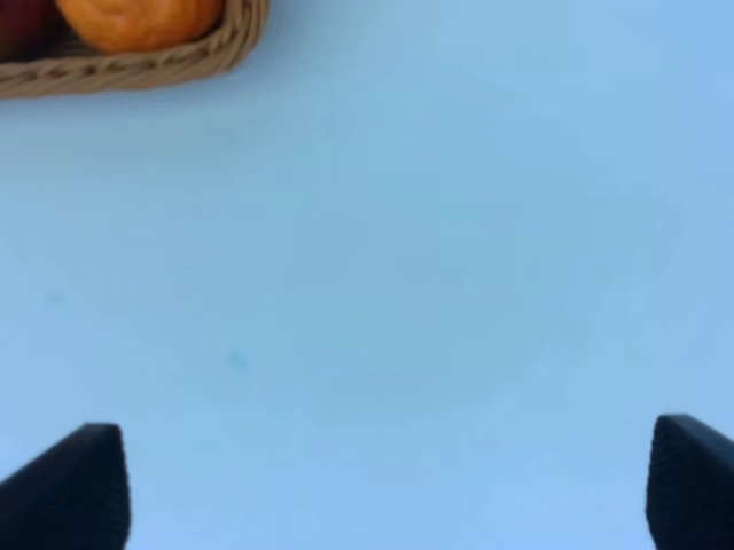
the spot at column 202, row 86 depth value: 37.7cm.
distance from camera to the spot at column 322, row 254: 37.0cm.
larger camera distance the spot at column 623, row 435 or the spot at column 59, row 455: The spot at column 623, row 435.
the spot at column 91, row 102 camera range: 37.8cm.
the spot at column 725, row 85 depth from viewpoint: 37.0cm.
the spot at column 283, row 473 distance to camera: 36.2cm.
measured distance the spot at column 59, row 455 to the spot at column 725, row 85: 37.9cm.
